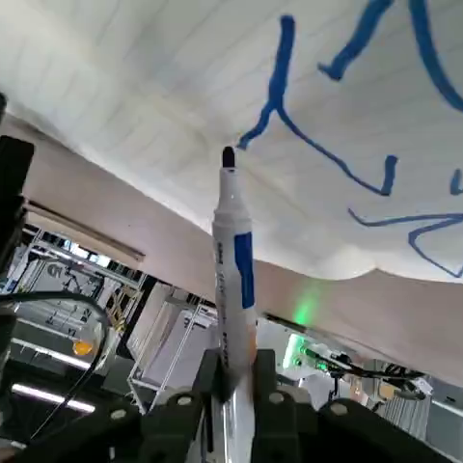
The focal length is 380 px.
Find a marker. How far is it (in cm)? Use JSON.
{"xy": [232, 229], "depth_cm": 12.3}
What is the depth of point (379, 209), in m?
0.138
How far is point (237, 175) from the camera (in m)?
0.127
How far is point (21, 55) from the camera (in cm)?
13.2
